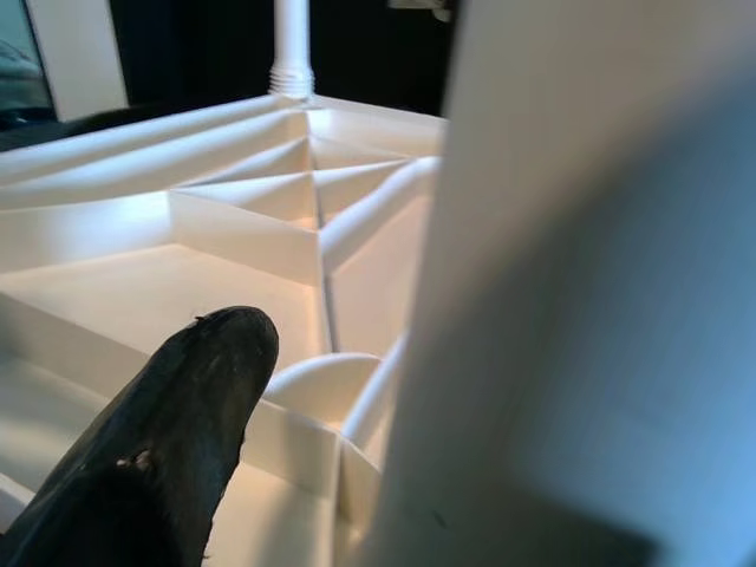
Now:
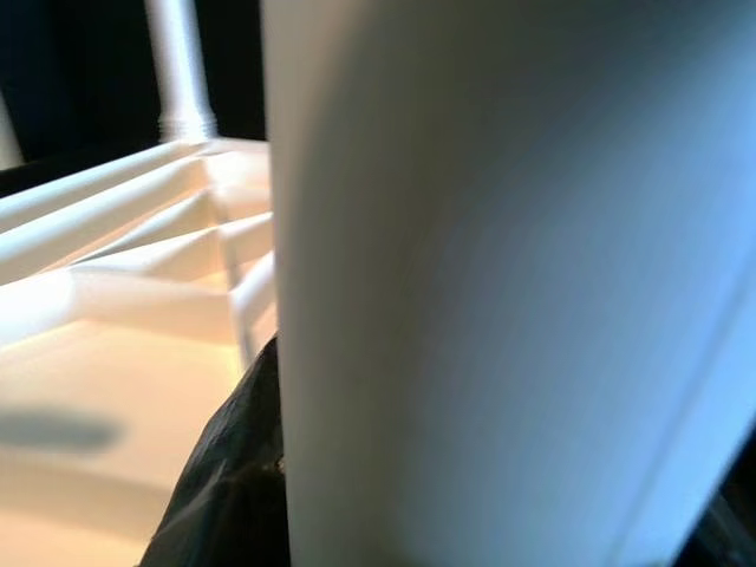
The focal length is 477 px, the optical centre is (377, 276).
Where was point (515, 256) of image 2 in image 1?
out of view
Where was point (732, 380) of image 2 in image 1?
out of view
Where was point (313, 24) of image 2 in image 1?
out of view
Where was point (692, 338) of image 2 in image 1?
out of view
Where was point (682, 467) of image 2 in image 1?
out of view
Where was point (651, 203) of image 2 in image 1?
out of view
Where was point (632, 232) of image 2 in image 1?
out of view
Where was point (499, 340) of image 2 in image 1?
out of view
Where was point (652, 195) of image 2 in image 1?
out of view
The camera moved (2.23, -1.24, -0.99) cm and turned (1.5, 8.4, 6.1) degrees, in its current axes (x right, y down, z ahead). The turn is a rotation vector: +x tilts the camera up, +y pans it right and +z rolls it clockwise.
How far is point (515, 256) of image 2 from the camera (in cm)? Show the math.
Match in image 1: out of view, so can't triangulate
Depth ≈ 5.8 cm
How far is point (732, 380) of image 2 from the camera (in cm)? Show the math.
Match in image 1: out of view, so can't triangulate
Depth ≈ 7.1 cm
